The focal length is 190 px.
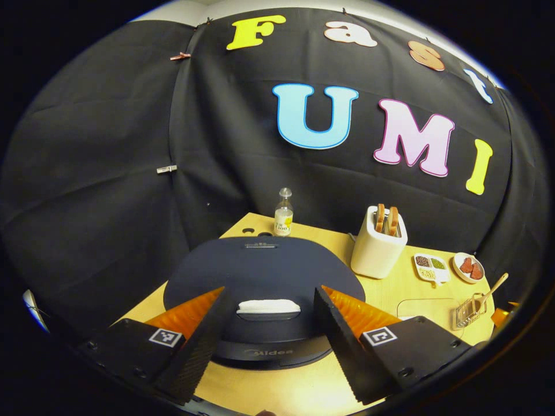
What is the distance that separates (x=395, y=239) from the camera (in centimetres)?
39.6

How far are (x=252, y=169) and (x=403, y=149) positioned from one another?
0.615 metres

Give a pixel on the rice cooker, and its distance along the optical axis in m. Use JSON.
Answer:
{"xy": [263, 277], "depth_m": 0.174}

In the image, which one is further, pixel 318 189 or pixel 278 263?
pixel 318 189

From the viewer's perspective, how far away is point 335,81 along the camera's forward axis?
1.718ft

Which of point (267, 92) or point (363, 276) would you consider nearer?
point (363, 276)

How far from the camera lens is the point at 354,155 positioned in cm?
62.2

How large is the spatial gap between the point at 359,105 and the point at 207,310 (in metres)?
0.770

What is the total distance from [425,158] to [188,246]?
1.242 meters

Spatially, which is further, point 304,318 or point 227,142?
point 227,142

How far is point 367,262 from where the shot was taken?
44.9 cm

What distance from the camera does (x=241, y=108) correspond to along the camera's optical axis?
2.175ft

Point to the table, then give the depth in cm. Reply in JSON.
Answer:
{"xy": [411, 289], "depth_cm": 39.9}

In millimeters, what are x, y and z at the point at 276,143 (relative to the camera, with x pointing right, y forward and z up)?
(-2, 682, 289)

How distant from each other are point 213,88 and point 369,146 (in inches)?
28.33

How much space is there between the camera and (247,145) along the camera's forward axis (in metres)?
0.709

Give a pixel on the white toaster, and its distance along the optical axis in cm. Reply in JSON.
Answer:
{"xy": [379, 249], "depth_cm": 41.9}

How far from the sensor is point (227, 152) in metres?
0.735

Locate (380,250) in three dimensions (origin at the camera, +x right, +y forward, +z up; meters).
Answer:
(0.270, 0.417, -0.124)

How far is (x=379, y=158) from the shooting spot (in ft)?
1.961

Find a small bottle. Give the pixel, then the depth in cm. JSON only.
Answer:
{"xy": [282, 212], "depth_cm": 61.2}

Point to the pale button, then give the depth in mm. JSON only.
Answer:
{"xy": [268, 305], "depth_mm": 137}
